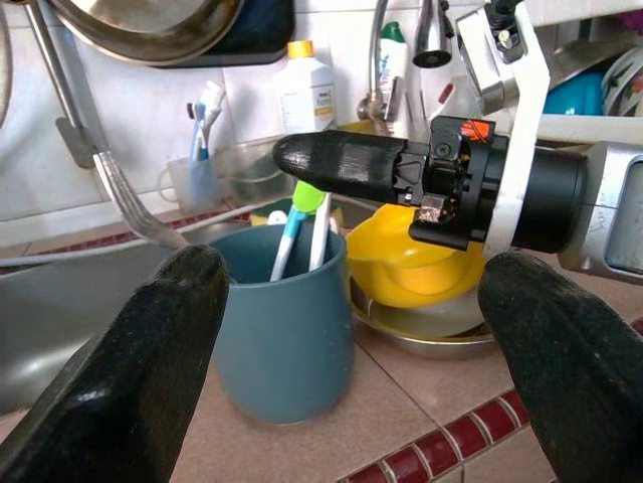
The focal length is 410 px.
The photo places the spot at pixel [156, 99] at a depth of 24.1 inches.
The distance from the spot at pixel [156, 99] to the spot at pixel [314, 199] is 19.4 inches.
The estimated depth of the spot at pixel [396, 52] from the camera is 27.6 inches.
The camera depth at the spot at pixel [501, 89] is 6.9 inches.
The spot at pixel [314, 199] is at a depth of 9.2 inches.
Of the spot at pixel [473, 144] and the spot at pixel [309, 90], the more distant from the viewpoint is the spot at pixel [309, 90].
